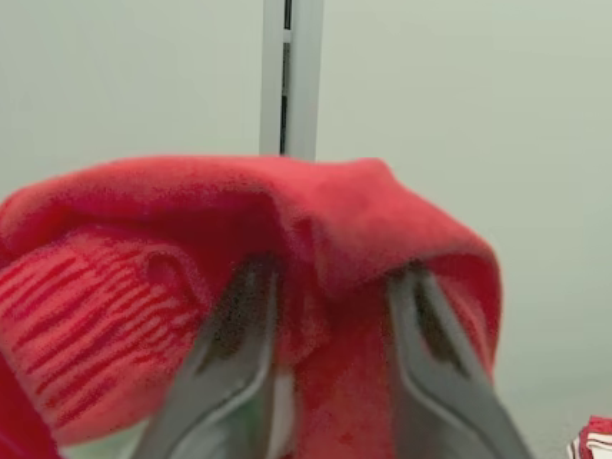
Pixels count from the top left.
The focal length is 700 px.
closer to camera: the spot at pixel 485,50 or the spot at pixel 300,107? the spot at pixel 300,107
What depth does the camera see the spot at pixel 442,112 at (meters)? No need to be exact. 1.01 m
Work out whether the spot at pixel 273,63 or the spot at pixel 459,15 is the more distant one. the spot at pixel 459,15
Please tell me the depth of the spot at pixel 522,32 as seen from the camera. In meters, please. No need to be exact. 1.07 m
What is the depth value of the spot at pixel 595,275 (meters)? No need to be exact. 1.28 m
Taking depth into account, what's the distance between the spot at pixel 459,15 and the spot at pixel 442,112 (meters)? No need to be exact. 0.14 m
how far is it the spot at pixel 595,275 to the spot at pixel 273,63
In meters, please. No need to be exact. 0.77 m
